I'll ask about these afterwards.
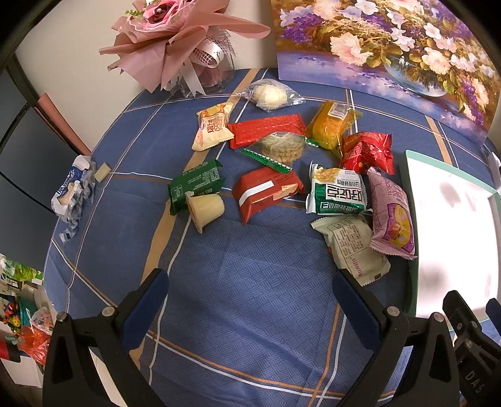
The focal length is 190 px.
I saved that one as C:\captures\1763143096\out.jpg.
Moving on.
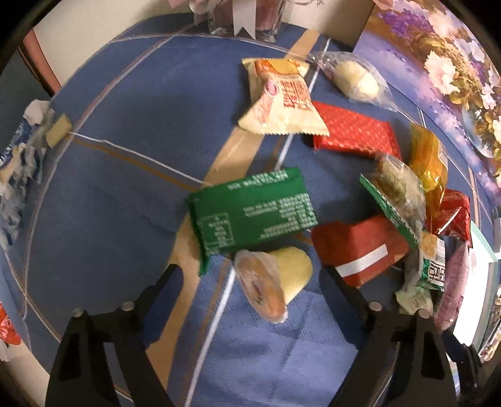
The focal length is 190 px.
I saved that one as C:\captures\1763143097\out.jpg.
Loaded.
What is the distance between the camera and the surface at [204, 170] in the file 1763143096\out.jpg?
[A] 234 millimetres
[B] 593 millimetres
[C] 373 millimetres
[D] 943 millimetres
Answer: [A] 234 millimetres
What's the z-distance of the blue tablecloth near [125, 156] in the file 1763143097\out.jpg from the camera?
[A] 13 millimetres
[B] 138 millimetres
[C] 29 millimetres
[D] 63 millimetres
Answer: [B] 138 millimetres
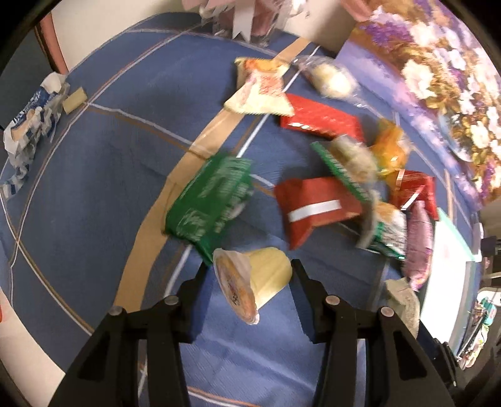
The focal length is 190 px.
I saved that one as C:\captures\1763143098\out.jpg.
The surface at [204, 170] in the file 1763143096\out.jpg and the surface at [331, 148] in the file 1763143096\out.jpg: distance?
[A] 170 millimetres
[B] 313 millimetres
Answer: [A] 170 millimetres
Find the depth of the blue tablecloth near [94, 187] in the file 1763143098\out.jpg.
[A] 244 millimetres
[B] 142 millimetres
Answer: [B] 142 millimetres
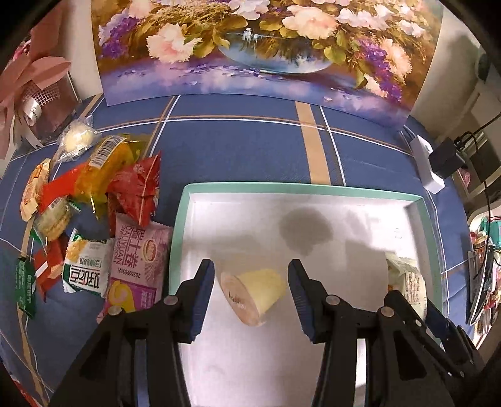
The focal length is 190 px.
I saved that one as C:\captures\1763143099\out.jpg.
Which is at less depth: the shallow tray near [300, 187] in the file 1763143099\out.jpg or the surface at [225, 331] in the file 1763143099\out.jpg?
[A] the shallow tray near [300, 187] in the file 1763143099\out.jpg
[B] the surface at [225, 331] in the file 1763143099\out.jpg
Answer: [B] the surface at [225, 331] in the file 1763143099\out.jpg
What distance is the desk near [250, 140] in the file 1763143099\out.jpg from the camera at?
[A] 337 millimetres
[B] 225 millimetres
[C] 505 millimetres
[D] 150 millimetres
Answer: [B] 225 millimetres
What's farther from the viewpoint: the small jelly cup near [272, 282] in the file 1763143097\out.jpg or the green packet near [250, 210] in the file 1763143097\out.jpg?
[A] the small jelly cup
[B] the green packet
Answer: [B] the green packet
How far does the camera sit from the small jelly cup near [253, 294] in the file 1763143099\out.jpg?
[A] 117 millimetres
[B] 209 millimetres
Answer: [A] 117 millimetres
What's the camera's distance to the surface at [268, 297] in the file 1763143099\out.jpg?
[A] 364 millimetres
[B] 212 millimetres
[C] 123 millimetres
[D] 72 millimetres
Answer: [C] 123 millimetres
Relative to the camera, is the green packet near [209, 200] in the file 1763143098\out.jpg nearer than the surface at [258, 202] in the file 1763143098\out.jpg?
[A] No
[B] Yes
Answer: [B] Yes
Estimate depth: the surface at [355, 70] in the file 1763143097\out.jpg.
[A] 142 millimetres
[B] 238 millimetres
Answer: [A] 142 millimetres
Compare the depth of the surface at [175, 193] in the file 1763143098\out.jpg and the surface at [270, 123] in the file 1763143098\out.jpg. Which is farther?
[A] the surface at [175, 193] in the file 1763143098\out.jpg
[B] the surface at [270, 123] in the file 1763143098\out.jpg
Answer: [B] the surface at [270, 123] in the file 1763143098\out.jpg
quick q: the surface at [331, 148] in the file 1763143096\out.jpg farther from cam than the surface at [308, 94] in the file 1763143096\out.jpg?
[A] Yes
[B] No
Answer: [B] No
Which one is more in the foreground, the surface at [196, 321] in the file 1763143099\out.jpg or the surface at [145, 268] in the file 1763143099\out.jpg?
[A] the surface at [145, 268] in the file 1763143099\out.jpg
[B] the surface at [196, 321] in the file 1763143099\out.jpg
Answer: [B] the surface at [196, 321] in the file 1763143099\out.jpg
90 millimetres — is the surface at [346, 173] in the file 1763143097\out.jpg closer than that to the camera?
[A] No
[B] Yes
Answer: [A] No
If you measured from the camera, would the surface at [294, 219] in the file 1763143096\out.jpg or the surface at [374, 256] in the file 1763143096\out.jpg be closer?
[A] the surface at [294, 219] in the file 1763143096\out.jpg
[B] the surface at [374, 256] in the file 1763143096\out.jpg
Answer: [B] the surface at [374, 256] in the file 1763143096\out.jpg
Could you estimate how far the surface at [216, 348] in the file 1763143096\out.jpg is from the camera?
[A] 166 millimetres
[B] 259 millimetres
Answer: [A] 166 millimetres
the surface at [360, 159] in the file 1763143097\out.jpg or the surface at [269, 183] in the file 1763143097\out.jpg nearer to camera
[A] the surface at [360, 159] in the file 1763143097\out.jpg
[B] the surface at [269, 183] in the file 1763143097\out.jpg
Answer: [B] the surface at [269, 183] in the file 1763143097\out.jpg
